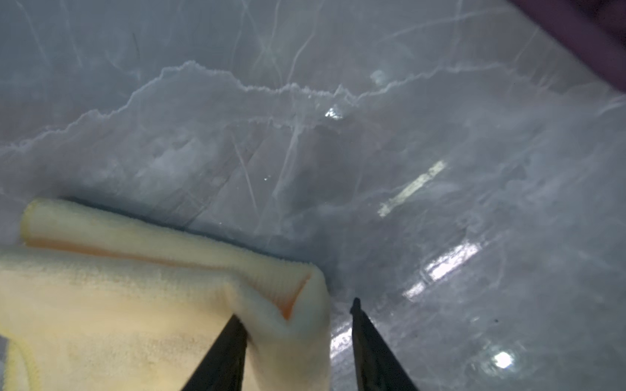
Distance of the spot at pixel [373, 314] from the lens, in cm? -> 11.2 centimetres
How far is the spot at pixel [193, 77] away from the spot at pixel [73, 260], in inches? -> 3.3 inches
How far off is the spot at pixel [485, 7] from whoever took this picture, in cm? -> 8.7 centimetres
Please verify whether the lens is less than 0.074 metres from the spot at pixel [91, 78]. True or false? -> false
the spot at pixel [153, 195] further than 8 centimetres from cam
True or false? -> true
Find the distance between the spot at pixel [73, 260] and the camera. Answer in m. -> 0.096 metres
